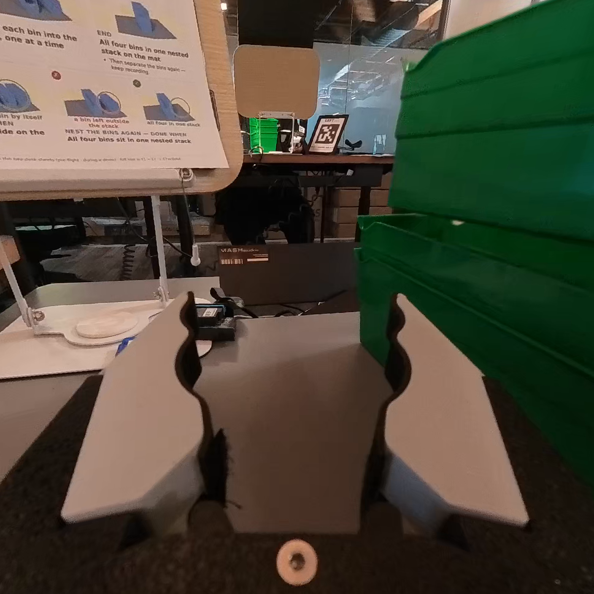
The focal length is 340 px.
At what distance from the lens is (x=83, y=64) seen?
31.4 cm

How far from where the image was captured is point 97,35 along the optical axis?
319 mm

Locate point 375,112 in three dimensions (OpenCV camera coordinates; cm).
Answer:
(82.8, -190.9, 378.4)

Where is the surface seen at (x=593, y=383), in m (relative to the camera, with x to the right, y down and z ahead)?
(0.122, 0.037, 0.138)

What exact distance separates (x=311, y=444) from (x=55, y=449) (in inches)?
7.47

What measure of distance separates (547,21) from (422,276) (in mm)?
135

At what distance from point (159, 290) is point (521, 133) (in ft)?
1.26

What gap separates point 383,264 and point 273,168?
56.90 inches

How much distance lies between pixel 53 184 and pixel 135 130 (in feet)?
0.29

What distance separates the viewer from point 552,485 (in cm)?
6.2

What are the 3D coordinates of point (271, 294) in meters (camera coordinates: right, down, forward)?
(-0.040, 0.000, 0.529)

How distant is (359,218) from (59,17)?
30.3 cm

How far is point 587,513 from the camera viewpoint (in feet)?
0.19

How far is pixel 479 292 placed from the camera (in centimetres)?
19.2

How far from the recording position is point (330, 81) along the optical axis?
3.59 meters

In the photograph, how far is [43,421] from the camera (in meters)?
0.25

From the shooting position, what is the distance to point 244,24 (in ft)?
4.34

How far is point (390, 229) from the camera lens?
0.912ft
